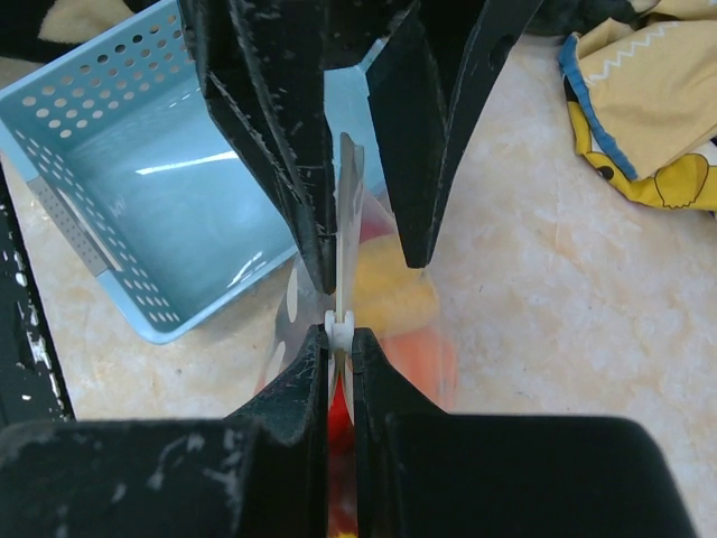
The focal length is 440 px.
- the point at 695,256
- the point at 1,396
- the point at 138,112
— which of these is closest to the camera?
the point at 1,396

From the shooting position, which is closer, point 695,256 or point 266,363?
point 266,363

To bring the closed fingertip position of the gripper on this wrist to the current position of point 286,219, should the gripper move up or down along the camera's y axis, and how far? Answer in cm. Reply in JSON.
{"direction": "up", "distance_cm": 3.9}

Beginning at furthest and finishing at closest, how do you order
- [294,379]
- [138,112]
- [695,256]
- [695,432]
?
[695,256] → [695,432] → [138,112] → [294,379]

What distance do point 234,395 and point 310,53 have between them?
323mm

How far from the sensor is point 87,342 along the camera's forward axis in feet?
1.169

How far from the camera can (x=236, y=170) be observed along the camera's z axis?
1.285ft

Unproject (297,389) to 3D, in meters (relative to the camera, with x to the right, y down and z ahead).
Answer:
(-0.012, 0.024, 0.089)

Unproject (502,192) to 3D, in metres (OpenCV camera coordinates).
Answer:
(0.140, -0.078, 0.425)

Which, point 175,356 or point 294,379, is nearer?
point 294,379

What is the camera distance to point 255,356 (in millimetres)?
372

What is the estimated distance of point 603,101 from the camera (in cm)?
41.0

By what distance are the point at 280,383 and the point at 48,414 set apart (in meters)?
0.350

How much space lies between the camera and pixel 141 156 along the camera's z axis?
382mm

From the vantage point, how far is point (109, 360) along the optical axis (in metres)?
0.356

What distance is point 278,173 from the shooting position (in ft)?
0.470

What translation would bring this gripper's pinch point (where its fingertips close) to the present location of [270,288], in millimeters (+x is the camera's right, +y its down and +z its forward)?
(-73, -6, 233)

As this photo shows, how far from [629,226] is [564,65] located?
0.172 metres

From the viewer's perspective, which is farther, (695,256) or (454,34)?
(695,256)

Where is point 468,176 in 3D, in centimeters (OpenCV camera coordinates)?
(10.6, -9.3, 42.3)

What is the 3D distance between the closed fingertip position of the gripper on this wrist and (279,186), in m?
0.055

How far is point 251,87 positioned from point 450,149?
63mm

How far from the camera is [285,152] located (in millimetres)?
113

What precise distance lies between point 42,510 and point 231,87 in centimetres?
12.3

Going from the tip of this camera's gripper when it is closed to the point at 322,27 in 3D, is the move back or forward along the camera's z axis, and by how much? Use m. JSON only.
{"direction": "back", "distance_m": 0.058}

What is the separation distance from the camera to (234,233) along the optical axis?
38.3 cm

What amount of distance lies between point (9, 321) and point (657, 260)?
59.0cm
